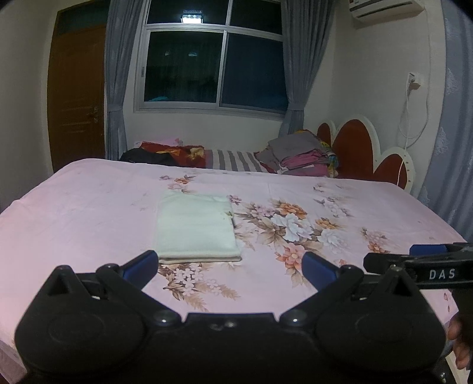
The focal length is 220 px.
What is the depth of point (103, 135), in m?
2.06
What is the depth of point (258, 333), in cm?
5.4
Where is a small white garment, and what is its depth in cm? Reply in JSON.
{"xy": [194, 228], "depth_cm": 52.0}
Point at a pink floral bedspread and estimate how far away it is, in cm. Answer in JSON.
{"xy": [91, 216], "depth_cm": 52.4}
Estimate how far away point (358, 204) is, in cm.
80.5
